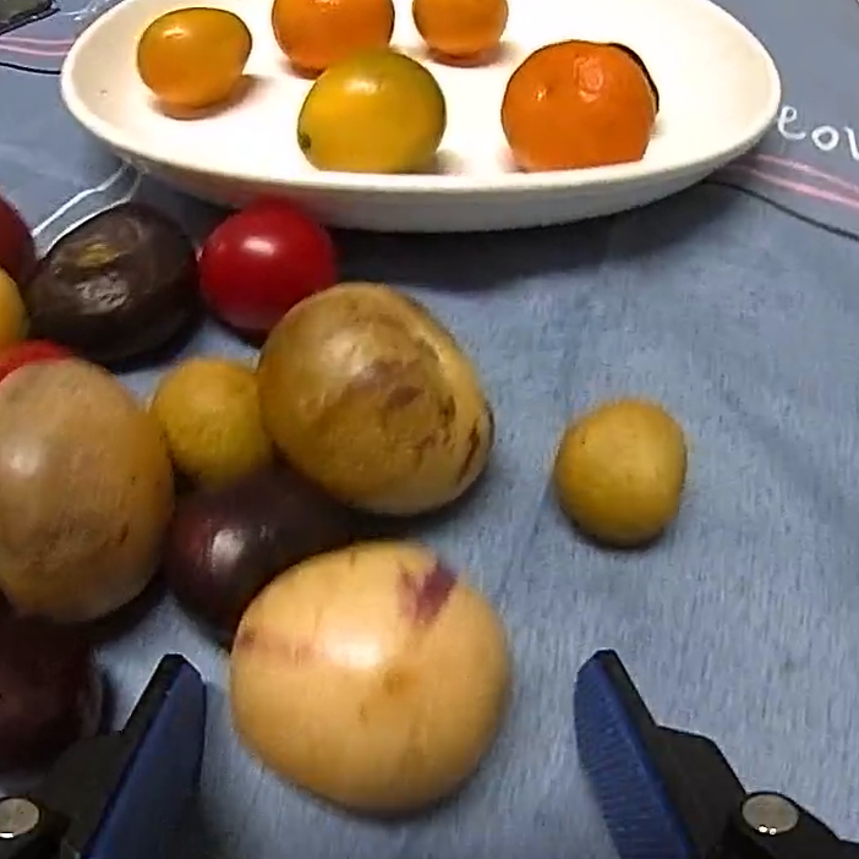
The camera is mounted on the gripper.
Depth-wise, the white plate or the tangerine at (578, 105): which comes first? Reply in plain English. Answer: In the comparison between the white plate and the tangerine at (578, 105), the closer to the camera is the tangerine.
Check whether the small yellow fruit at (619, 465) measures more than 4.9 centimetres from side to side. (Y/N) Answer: N
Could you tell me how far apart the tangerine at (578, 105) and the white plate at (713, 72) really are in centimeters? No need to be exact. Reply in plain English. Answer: The estimated distance from the white plate at (713, 72) to the tangerine at (578, 105) is 10 centimetres.
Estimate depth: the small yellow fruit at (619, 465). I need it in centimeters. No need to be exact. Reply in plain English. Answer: From where the picture was taken, the small yellow fruit at (619, 465) is about 13 centimetres away.
